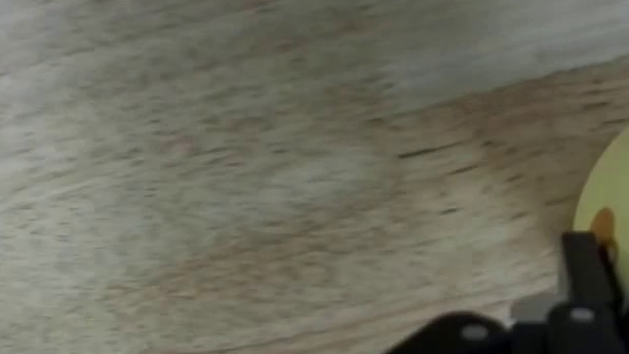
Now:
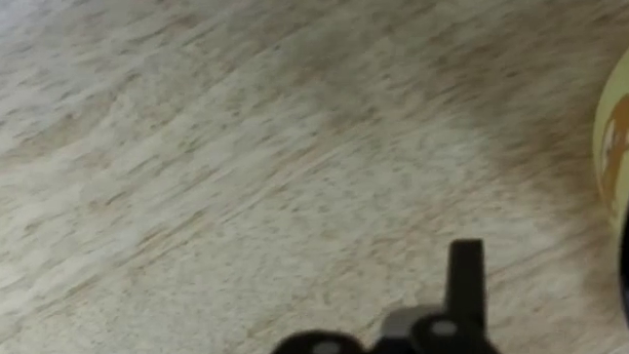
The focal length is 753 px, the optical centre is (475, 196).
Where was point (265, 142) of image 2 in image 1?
[19, 155]
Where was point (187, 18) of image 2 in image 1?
out of view
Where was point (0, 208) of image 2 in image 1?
out of view
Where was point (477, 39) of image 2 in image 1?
[253, 108]
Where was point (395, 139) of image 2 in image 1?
[152, 185]
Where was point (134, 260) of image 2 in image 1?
out of view
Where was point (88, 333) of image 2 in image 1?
out of view
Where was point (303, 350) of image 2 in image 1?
on the gripper
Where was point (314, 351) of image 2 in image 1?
on the gripper
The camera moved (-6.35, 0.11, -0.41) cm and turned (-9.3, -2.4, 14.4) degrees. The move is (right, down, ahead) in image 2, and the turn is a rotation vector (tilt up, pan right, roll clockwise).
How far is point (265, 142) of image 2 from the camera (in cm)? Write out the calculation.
Match in image 1: (19, 155)
Lens distortion: small
Without the rotation = (19, 155) rotated by (9.3, 2.4, -14.4) degrees = (46, 145)
Parallax in x = 46 - 265 = -219 px
Pixels from centre = 46 - 475 = -429 px
Depth = (focal length * move right - pixels from centre * move ahead) / parallax = (753 * (-6.35) - (-429) * (-0.41)) / (-219) = (-4781.55 - 175.89) / (-219) = -4957.44 / (-219) = 22.6 cm
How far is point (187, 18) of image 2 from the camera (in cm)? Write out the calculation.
Match in image 1: out of view, so can't triangulate
Depth ≈ 21.3 cm
